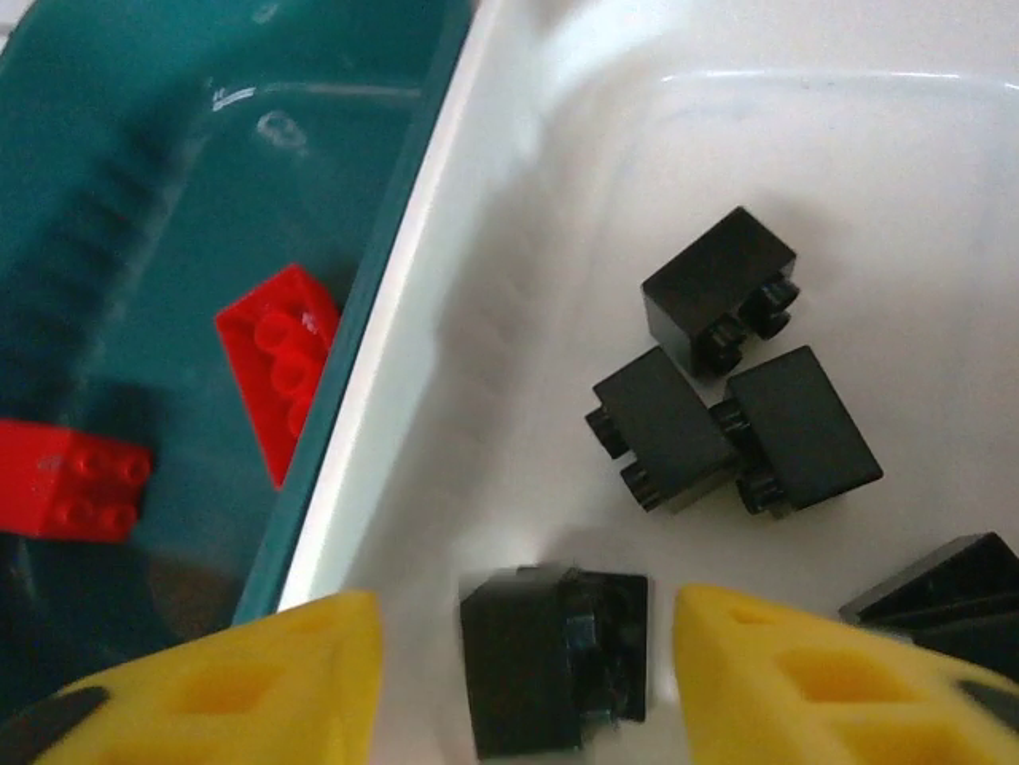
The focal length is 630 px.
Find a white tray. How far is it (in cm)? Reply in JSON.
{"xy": [526, 317], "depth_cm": 18.5}
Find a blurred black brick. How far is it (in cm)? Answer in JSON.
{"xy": [554, 657], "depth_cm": 12.6}
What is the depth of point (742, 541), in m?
0.16
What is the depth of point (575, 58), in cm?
17.8
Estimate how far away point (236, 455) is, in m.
0.21
